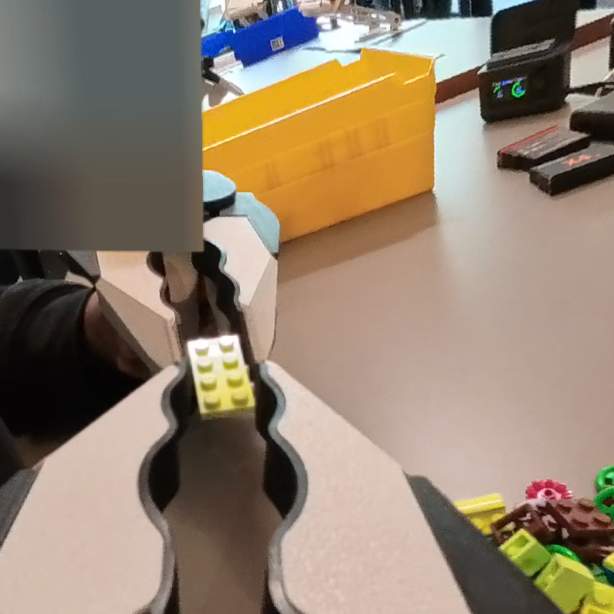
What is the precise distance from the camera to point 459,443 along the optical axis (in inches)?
9.92

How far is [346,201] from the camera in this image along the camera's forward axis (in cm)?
51.9

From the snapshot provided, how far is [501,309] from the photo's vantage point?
1.116 ft

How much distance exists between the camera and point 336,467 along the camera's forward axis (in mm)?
93

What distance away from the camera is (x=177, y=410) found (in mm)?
115

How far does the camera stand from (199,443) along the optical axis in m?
0.30

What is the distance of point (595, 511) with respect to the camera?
19.6 cm

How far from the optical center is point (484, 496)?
0.21m
